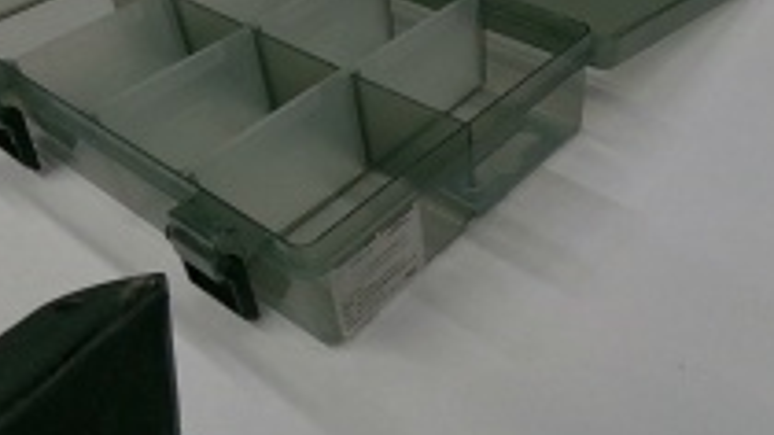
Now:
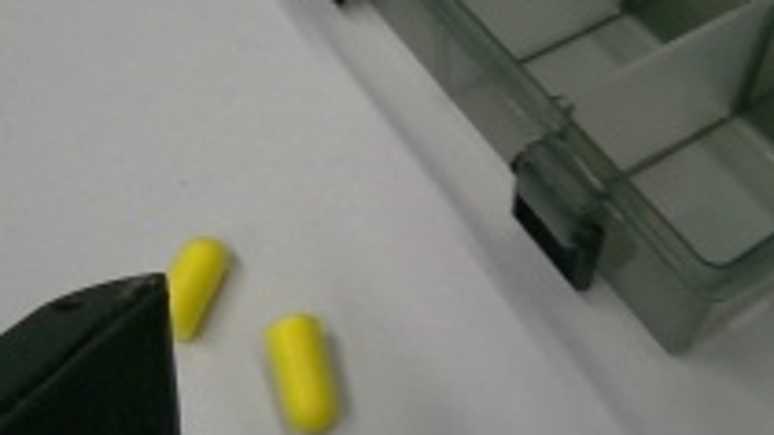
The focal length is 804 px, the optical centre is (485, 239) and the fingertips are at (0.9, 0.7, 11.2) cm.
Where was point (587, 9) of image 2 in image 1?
[238, 121]
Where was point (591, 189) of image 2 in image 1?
[219, 229]
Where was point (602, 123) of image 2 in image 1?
[226, 184]
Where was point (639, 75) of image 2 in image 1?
[254, 141]
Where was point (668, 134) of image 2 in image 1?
[310, 193]
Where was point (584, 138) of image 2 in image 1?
[212, 198]
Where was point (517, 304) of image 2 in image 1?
[204, 346]
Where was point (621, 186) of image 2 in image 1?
[241, 222]
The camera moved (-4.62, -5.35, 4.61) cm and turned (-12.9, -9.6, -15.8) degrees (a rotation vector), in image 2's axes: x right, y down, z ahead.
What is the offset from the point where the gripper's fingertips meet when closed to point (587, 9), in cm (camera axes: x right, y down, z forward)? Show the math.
In image 1: (238, 121)
Lens distortion: small
With the camera's turn undone = (238, 121) rotated by (12.9, 9.6, 15.8) degrees = (434, -112)
Shift in x = 434 - 587 = -153 px
Pixels from centre = 434 - 485 = -51 px
Depth = (focal length × move right - pixels from centre × move ahead) / shift = (804 × (-4.62) - (-51) × 4.61) / (-153) = (-3714.48 - (-235.11)) / (-153) = -3479.37 / (-153) = 22.7 cm
Right of the camera = (x - centre x) × depth / focal length = (587 - 485) × 22.7 / 804 = 2.9 cm
Down from the camera = (y - centre y) × depth / focal length = (9 - 239) × 22.7 / 804 = -6.5 cm
Offset = (right, down, depth) - fingertips = (2.9, -6.5, 22.7) - (0.9, 0.7, 11.2) = (2.0, -7.2, 11.5) cm
Would closing now pinch that exact spot? no
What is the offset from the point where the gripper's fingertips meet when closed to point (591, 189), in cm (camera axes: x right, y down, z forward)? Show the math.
In image 1: (219, 229)
Lens distortion: small
With the camera's turn undone = (219, 229) rotated by (12.9, 9.6, 15.8) degrees = (391, -4)
Shift in x = 391 - 591 = -200 px
Pixels from centre = 391 - 485 = -94 px
Depth = (focal length × move right - pixels from centre × move ahead) / shift = (804 × (-4.62) - (-94) × 4.61) / (-200) = (-3714.48 - (-433.34)) / (-200) = -3281.14 / (-200) = 16.4 cm
Right of the camera = (x - centre x) × depth / focal length = (591 - 485) × 16.4 / 804 = 2.2 cm
Down from the camera = (y - centre y) × depth / focal length = (189 - 239) × 16.4 / 804 = -1.0 cm
Offset = (right, down, depth) - fingertips = (2.2, -1.0, 16.4) - (0.9, 0.7, 11.2) = (1.3, -1.7, 5.2) cm
Would closing now pinch that exact spot? no
